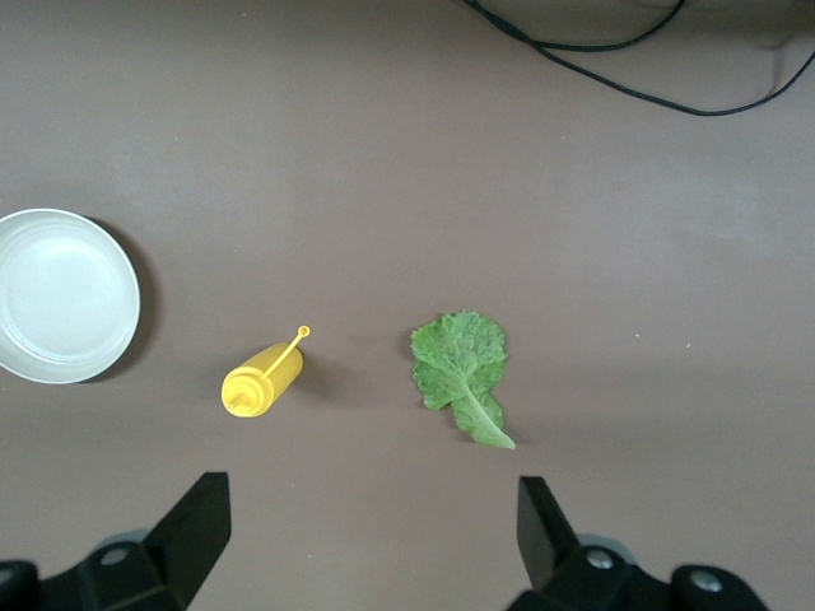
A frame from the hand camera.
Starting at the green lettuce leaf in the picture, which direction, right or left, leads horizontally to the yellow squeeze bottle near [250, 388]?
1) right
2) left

2) left

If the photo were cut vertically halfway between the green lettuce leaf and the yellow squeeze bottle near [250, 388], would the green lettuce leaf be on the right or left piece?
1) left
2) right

2) right

